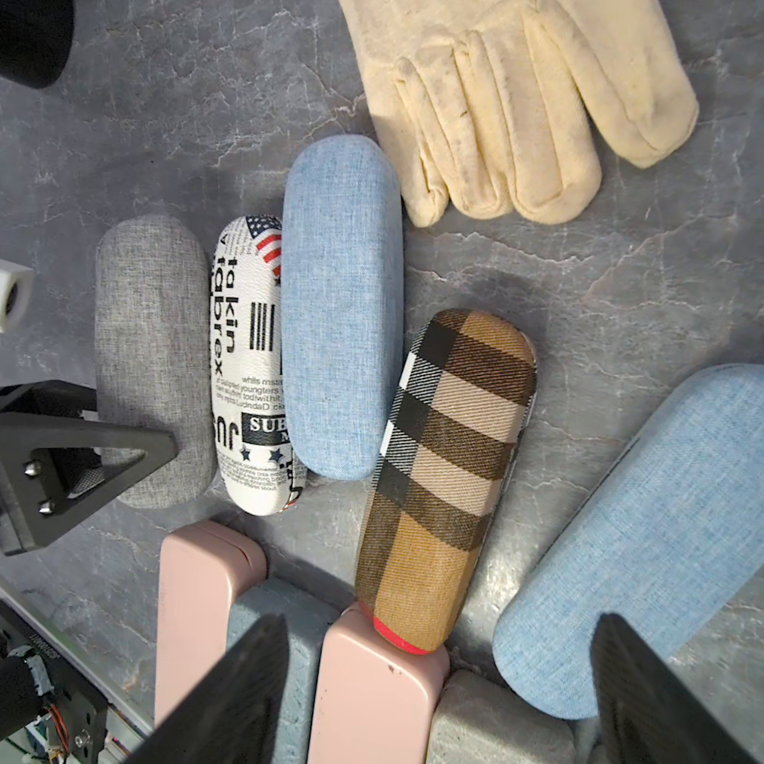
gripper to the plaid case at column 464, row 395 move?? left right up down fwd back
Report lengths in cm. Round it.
Your fingertips get to the plaid case at column 464, row 395 if you move the hand 1 cm right, 0 cm up and 10 cm forward.
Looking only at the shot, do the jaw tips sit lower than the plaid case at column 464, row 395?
Yes.
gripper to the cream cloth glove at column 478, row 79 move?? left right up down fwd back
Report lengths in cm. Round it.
Your fingertips get to the cream cloth glove at column 478, row 79 if you move the hand 2 cm right, 11 cm up and 18 cm forward.
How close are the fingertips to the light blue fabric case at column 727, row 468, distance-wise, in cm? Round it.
The distance from the fingertips to the light blue fabric case at column 727, row 468 is 12 cm.
